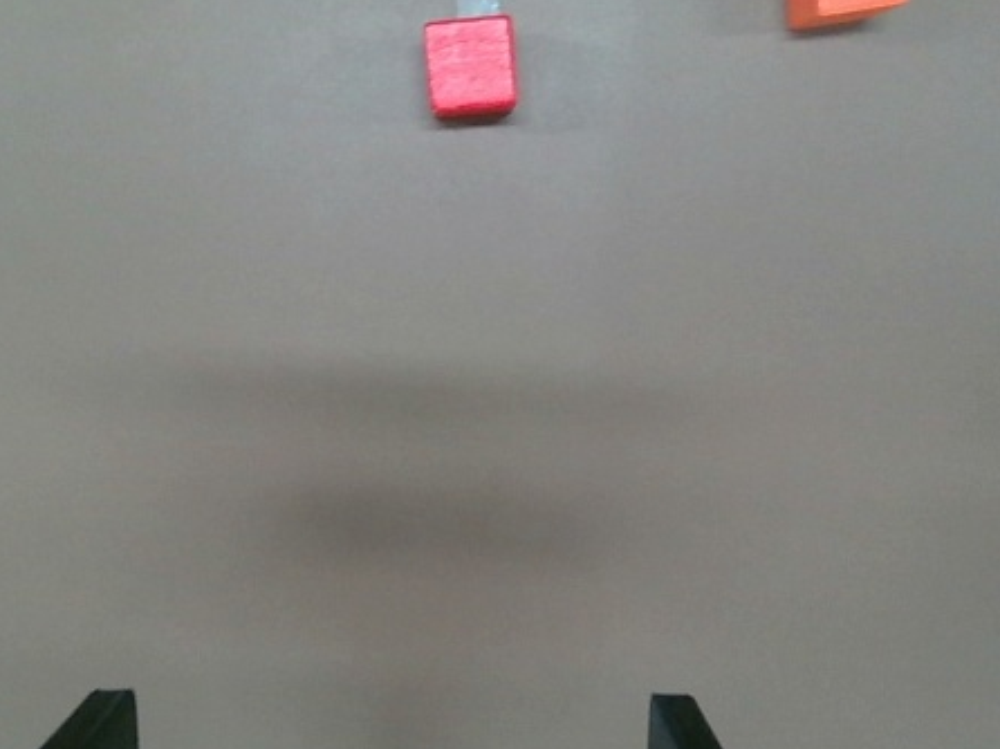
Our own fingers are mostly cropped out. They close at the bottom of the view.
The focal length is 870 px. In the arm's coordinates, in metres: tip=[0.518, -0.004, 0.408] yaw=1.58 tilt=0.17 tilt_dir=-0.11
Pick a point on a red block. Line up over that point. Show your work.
Red block: at (467, 50)
Where the gripper would land: (447, 318)
Offset right in the image ≈ 0.016 m
Offset up in the image ≈ 0.163 m
Image right, in the arm's axes = (cos(yaw), sin(yaw)) = (cos(1.58), sin(1.58)) = (-0.009, 1.000)
Image up, in the arm's axes = (-sin(yaw), cos(yaw)) = (-1.000, -0.009)
Move = offset right × image right + offset up × image up = 0.016 × (-0.009, 1.000) + 0.163 × (-1.000, -0.009) = (-0.163, 0.015) m
New position = tip + move = (0.518, -0.004) + (-0.163, 0.015) = (0.355, 0.011) m
Length of the move = √((-0.163)² + 0.015²) = 0.164 m
Lined up before moving (within 0.02 m)? 0.164 ≥ 0.02, so no
